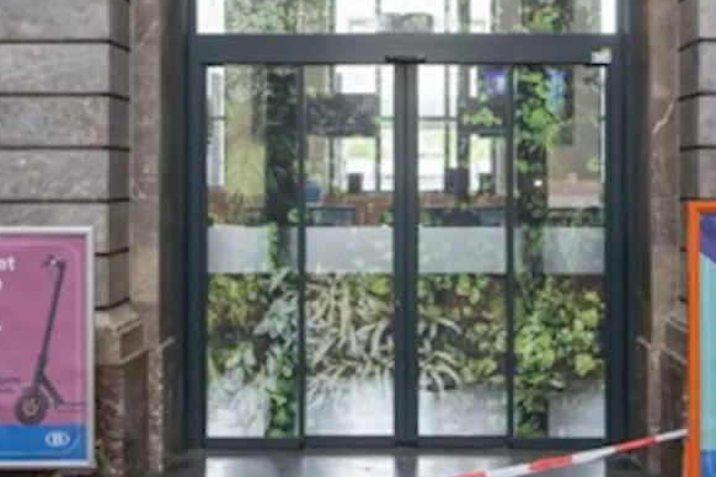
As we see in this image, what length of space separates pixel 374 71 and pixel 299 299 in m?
1.81

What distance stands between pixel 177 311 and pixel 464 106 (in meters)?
2.62

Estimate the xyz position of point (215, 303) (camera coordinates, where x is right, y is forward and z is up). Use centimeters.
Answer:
(-107, 977, -48)

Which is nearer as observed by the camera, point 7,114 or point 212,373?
point 7,114

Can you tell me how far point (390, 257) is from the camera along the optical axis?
31.7 ft

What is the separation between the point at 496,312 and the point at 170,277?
2.44 m

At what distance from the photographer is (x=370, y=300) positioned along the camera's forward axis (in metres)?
9.73

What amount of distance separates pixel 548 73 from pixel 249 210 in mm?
2485

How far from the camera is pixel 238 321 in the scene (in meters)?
9.77

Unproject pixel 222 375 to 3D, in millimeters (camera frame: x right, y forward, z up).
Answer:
(-1020, 9796, -1027)

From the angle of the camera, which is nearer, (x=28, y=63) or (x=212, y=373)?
(x=28, y=63)

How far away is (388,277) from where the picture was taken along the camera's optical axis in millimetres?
9701

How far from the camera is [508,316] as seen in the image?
9.65 metres

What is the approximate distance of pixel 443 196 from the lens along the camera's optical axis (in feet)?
31.7

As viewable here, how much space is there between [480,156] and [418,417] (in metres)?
2.02

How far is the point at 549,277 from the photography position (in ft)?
31.7

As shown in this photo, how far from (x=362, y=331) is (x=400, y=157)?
135cm

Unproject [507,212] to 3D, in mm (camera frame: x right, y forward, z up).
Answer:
(1128, 9622, 201)

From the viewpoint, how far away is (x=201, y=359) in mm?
9716

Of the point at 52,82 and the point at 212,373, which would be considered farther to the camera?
the point at 212,373

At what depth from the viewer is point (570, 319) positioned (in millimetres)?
9668
